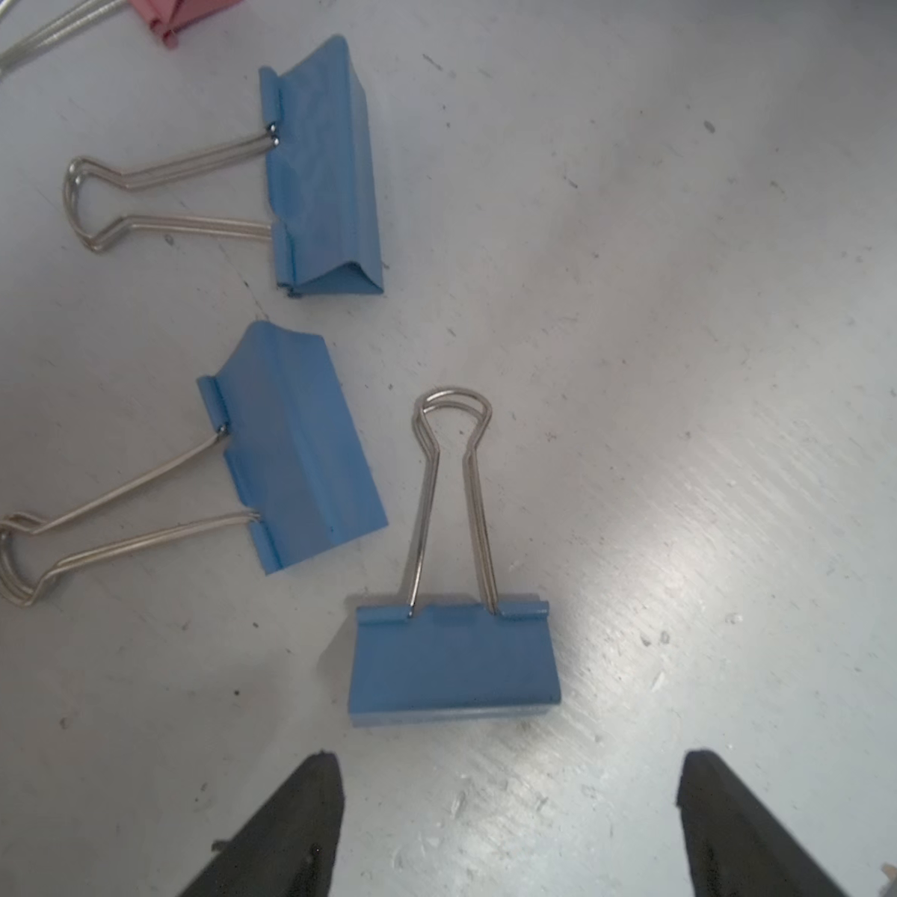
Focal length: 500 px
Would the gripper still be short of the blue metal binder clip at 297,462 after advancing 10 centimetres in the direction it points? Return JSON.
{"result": false}
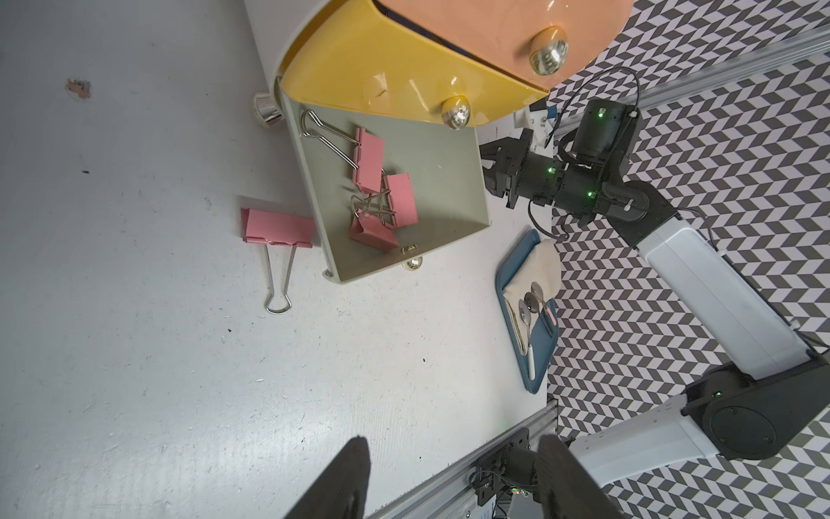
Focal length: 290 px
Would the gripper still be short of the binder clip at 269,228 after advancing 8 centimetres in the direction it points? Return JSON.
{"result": true}
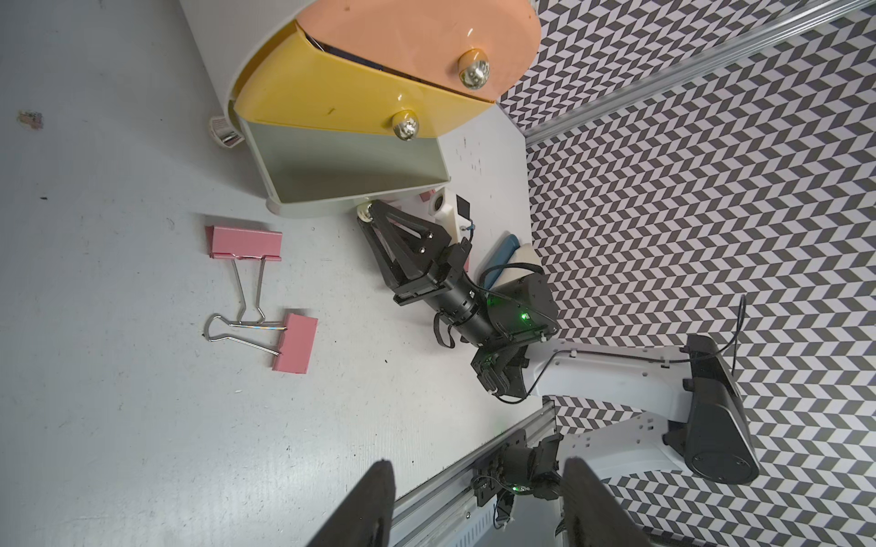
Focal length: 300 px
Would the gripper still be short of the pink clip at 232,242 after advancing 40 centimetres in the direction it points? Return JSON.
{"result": false}
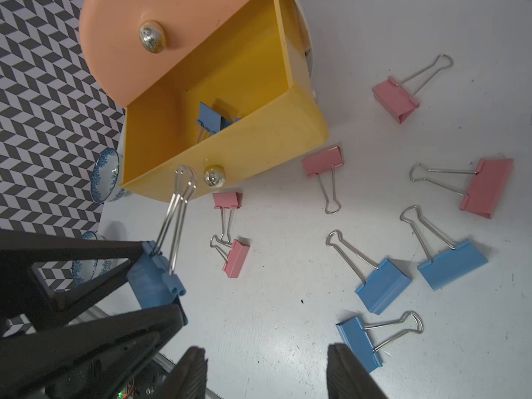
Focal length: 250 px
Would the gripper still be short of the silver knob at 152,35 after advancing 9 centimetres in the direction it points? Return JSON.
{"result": true}
